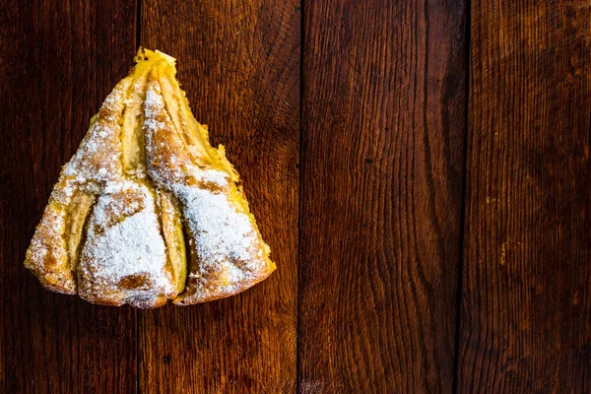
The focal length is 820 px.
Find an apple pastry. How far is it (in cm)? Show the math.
Location: (149, 206)
Opposite edges: (141, 48), (151, 306)
Size in the image = √((151 − 141)² + (306 − 48)²) = 258 px
Actual size ≈ 12.0 cm
Depth = focal length × actual size / size in the image = 820 × 12.0 / 258 = 38.1 cm
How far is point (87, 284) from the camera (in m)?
0.384
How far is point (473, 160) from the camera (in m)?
0.429
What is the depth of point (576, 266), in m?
0.430
